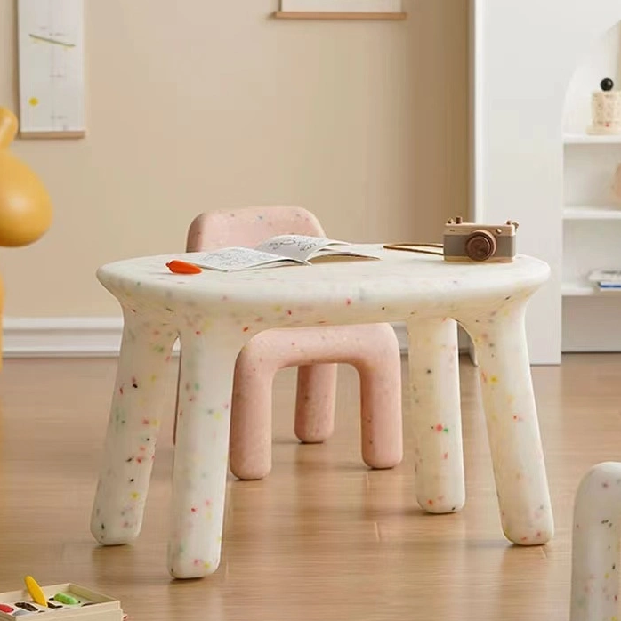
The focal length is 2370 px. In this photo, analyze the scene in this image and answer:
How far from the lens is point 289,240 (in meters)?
3.94

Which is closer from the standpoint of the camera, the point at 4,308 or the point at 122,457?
the point at 122,457

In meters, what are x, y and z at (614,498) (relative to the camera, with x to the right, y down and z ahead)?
(0.35, 0.22, 2.76)

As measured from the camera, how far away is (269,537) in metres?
3.86

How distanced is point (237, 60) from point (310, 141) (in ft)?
1.07

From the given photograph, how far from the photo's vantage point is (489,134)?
6.65m

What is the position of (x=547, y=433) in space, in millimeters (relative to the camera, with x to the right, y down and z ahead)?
(511, 266, 5120)

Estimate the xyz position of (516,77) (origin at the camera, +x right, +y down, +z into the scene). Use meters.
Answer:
(0.57, -0.65, 6.61)

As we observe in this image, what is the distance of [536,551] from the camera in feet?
12.1

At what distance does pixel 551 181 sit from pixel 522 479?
120 inches

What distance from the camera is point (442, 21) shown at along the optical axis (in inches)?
274

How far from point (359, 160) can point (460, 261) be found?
3365 millimetres

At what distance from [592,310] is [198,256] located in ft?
10.7

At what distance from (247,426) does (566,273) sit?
268 centimetres

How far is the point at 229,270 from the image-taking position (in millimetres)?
3548

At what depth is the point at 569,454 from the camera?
15.7 feet

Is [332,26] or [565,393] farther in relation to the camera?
[332,26]

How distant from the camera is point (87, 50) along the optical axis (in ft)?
22.8

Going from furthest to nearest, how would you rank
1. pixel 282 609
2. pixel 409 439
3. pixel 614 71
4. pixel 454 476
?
pixel 614 71
pixel 409 439
pixel 454 476
pixel 282 609

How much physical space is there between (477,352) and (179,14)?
11.4ft

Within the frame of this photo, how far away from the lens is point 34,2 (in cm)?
687

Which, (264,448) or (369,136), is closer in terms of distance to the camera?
(264,448)

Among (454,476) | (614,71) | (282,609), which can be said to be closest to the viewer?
(282,609)
